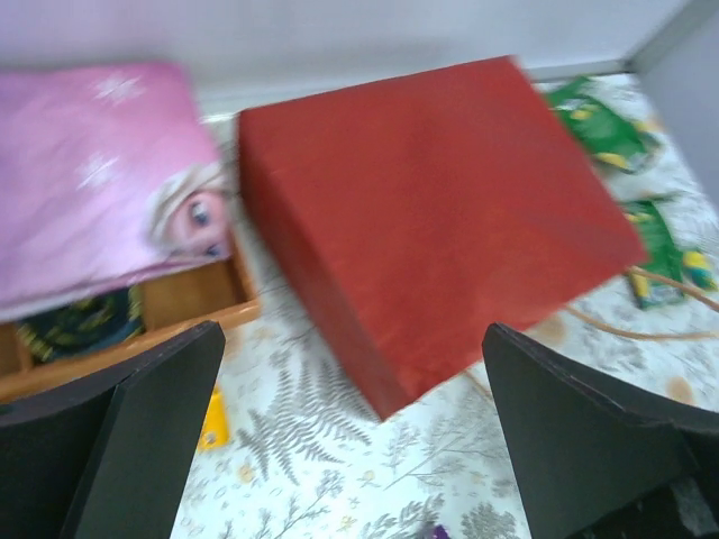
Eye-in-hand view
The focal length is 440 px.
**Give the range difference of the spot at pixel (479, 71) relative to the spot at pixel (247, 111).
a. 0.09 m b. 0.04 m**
a

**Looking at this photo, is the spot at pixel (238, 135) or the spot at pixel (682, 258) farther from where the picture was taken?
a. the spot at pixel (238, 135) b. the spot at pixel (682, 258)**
b

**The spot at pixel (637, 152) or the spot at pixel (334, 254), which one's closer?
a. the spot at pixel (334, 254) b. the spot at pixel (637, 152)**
a

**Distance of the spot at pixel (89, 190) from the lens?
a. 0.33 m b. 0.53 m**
a

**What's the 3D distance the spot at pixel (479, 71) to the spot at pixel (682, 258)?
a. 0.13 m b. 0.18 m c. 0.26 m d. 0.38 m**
d

